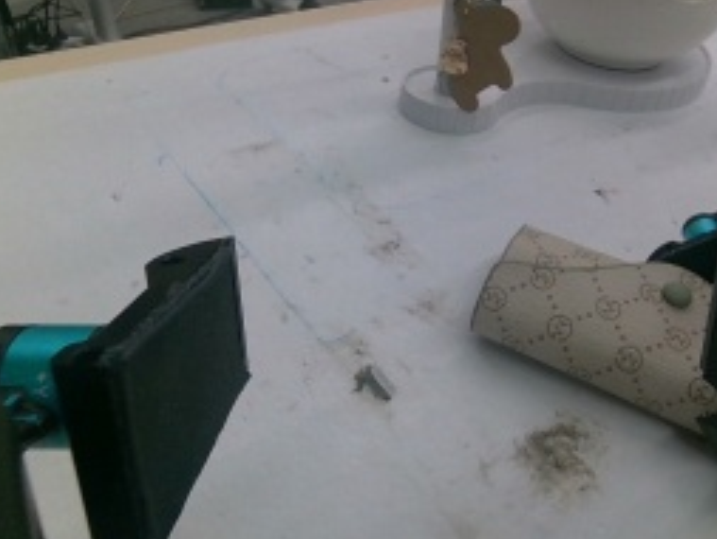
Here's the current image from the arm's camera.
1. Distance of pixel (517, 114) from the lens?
361 mm
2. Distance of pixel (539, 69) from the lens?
378 mm
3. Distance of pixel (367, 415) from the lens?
205 mm
